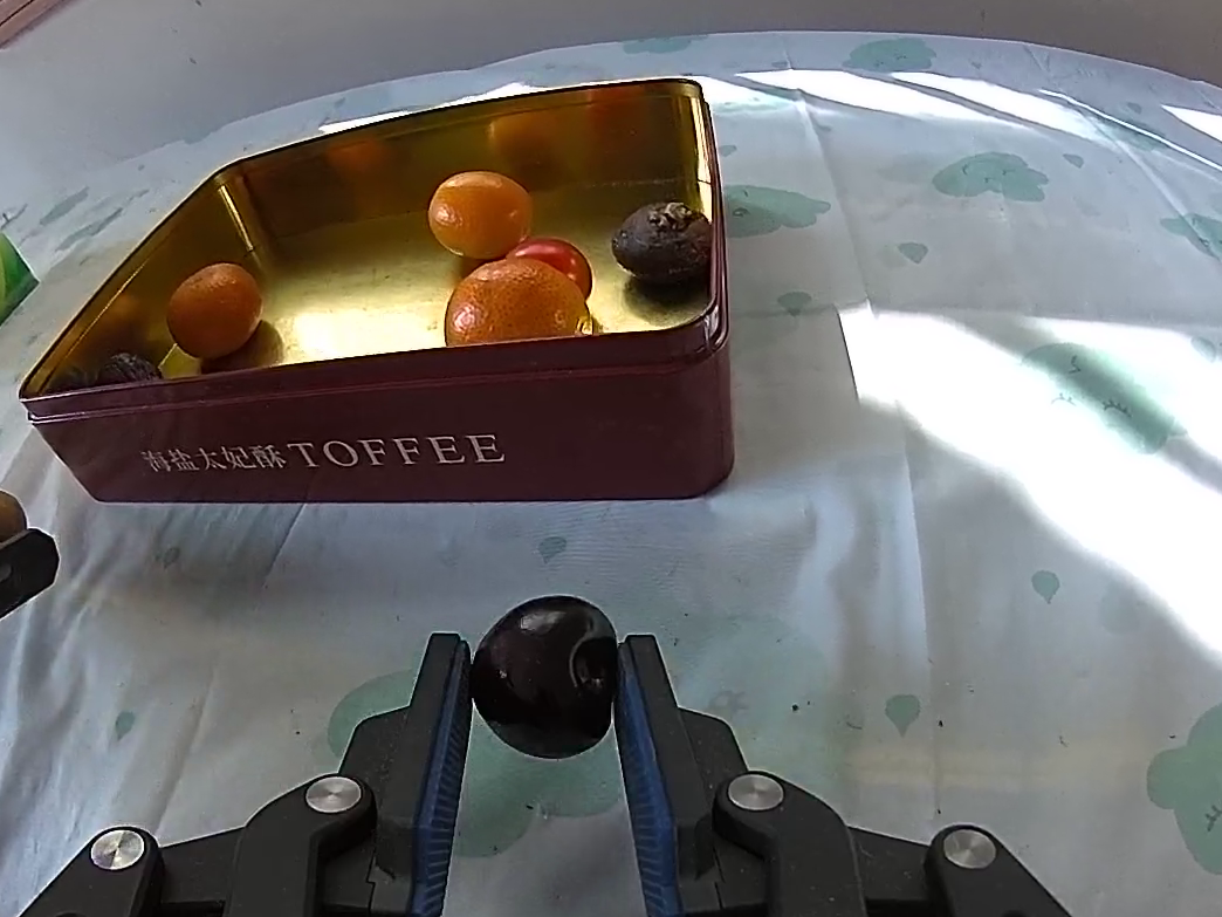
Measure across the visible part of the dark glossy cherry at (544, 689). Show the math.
Physical size ≈ 2.7 cm
Edge pixels: (544, 597), (544, 758)
Apparent size = 758 - 597 = 161 px
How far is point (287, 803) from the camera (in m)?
0.07
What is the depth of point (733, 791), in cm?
7.7
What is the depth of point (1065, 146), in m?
0.27
